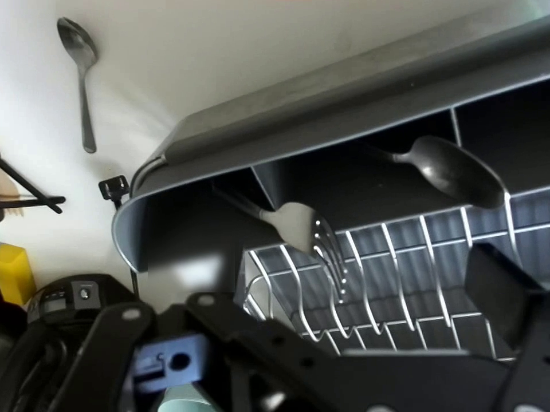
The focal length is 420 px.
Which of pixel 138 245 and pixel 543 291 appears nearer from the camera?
pixel 543 291

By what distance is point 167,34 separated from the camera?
12.94 inches

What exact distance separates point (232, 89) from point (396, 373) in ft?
0.974

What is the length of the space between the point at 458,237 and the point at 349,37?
177mm

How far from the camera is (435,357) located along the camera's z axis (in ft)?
0.309

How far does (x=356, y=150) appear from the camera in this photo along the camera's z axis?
0.238 meters

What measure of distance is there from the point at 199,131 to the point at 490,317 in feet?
0.585

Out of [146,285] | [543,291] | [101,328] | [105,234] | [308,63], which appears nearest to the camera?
[101,328]

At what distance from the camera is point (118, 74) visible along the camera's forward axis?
357mm

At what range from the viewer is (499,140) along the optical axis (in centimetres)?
19.3

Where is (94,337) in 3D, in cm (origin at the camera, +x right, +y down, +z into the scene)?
(-4.2, 3.1, 9.8)

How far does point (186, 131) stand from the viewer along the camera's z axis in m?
0.262

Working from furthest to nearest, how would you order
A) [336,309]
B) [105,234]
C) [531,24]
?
[105,234], [336,309], [531,24]

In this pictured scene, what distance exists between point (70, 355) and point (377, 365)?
0.491 m

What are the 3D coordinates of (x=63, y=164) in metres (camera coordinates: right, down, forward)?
(-0.214, -0.042, 0.426)

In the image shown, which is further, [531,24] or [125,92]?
[125,92]

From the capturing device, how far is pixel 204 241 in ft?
0.839

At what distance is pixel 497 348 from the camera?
1.322 ft

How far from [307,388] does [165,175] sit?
0.176m

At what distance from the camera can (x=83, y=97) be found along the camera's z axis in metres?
0.373

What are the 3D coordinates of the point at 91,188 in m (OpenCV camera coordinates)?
(-0.191, -0.018, 0.439)

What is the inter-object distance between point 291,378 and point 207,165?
151 mm

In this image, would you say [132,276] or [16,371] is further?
[132,276]
